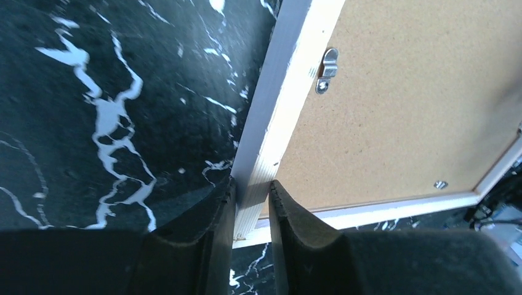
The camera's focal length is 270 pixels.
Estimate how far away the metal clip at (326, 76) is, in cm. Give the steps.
Actual span: about 2.3 cm
Edge pixels: (322, 93), (334, 48)
Span in pixels = sqrt((334 - 322)^2 + (93 - 48)^2) = 47 px
Depth = focal length * actual span / span in pixels = 270 * 2.3 / 47 = 13.2 cm
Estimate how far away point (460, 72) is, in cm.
18.8
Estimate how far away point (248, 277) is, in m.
0.232
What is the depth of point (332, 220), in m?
0.217
